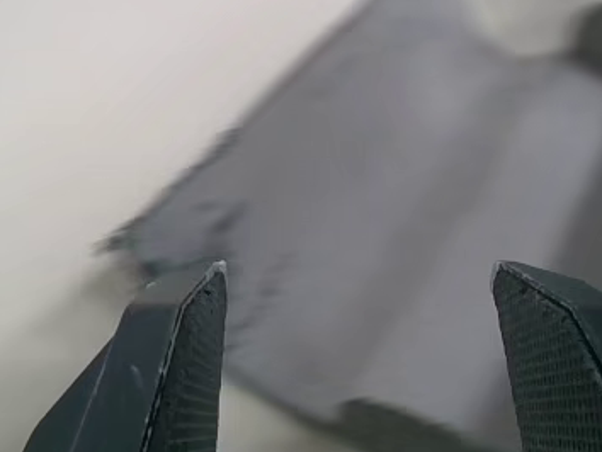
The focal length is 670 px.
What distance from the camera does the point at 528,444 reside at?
92 millimetres

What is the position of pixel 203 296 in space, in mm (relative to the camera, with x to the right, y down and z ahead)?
(-13, 10, 92)

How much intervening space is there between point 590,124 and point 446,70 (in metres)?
0.048

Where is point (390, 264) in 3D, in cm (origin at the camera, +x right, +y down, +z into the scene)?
(2.3, 1.0, 17.7)

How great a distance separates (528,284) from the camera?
91mm

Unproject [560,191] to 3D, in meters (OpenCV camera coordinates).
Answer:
(0.074, -0.010, 0.191)

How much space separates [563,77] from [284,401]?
143 millimetres

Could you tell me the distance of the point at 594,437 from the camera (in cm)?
6.9

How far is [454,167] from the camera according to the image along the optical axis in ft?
0.652

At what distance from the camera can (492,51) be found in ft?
0.747

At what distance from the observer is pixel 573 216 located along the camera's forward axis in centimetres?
18.5

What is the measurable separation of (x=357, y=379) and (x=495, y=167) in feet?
0.268

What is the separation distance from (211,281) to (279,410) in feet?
0.194

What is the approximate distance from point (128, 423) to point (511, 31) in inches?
8.34

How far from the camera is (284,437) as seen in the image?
0.146 m

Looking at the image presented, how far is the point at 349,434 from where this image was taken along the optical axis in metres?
0.146

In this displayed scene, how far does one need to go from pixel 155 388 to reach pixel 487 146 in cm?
15.9

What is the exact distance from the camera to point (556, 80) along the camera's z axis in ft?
0.717
